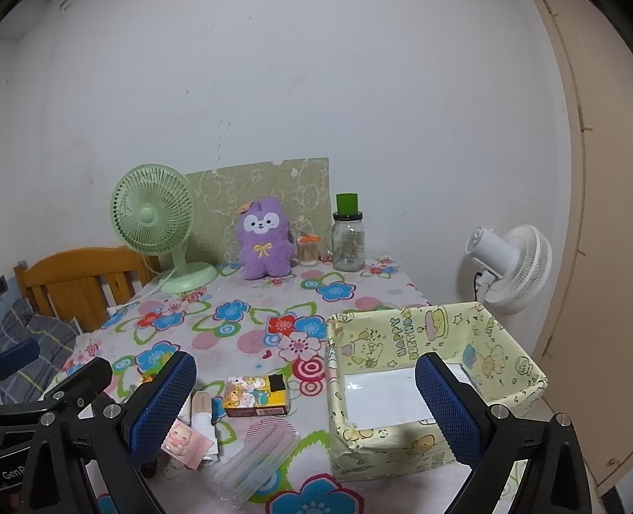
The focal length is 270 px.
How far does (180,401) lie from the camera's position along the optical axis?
82 millimetres

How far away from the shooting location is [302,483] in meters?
0.18

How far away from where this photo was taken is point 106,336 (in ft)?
1.34

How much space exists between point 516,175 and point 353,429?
1.00 metres

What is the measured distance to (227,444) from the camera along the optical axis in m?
0.22

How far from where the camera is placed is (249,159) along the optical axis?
690mm

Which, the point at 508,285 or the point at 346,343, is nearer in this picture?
the point at 346,343

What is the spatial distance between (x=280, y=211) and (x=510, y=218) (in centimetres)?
81.2

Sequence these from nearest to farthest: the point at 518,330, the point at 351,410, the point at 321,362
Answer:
the point at 351,410, the point at 321,362, the point at 518,330

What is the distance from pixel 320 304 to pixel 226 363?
0.714ft

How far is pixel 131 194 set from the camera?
0.48m

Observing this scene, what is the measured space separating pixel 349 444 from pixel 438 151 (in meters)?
0.80

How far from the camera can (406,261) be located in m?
0.81

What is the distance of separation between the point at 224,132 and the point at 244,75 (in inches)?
7.25

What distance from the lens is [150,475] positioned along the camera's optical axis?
0.532 ft

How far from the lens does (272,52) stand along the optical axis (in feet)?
1.93

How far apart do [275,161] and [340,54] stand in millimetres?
385

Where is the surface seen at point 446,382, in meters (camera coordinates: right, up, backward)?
(0.049, -0.045, -0.082)

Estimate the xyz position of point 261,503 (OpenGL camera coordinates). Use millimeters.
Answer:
(-47, -221, -157)

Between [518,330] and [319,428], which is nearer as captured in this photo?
[319,428]

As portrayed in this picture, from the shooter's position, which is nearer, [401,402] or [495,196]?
[401,402]

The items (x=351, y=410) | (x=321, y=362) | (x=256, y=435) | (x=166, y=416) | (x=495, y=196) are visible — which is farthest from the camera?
(x=495, y=196)

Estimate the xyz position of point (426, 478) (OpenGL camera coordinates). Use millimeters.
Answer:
(109, -205, -169)
